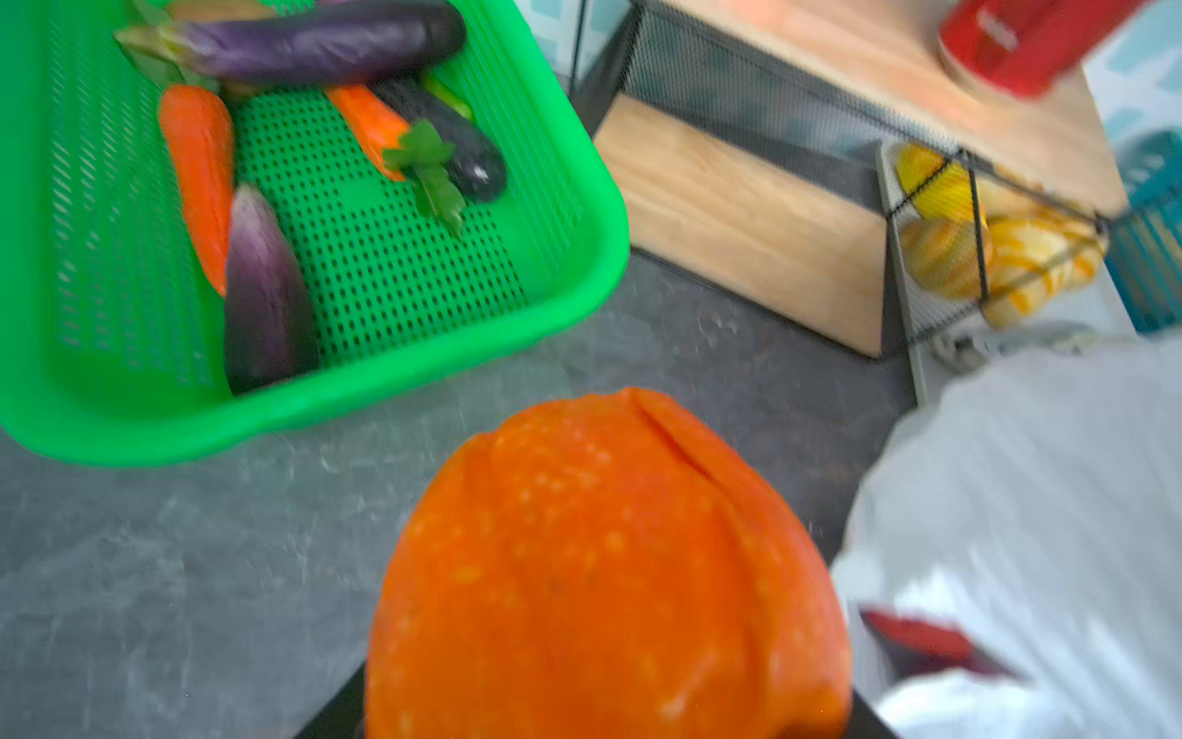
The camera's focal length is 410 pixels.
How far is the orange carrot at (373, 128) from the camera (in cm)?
28.8
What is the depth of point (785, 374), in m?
0.327
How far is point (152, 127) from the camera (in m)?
0.264
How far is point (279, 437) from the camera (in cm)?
24.0
